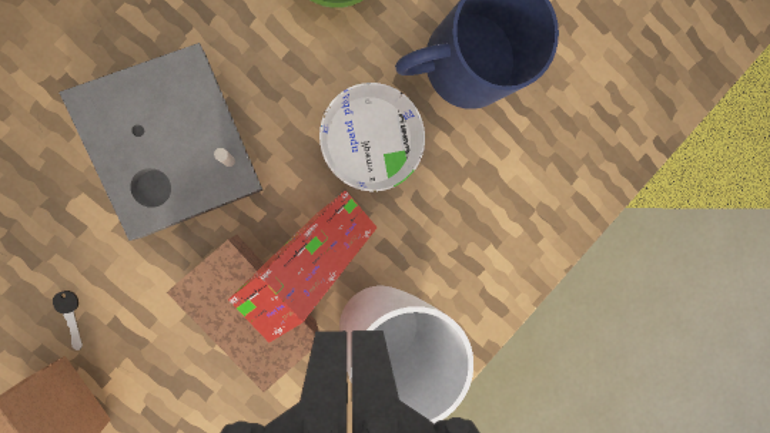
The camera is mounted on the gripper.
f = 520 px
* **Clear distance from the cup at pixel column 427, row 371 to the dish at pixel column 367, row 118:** 8.1 cm
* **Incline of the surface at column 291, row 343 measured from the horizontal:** 0°
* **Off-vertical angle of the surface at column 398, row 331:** 90°
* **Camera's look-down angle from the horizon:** 79°
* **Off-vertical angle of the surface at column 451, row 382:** 1°
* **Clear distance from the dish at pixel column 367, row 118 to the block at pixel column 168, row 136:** 5.6 cm
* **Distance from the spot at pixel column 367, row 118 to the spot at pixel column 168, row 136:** 15.9 cm
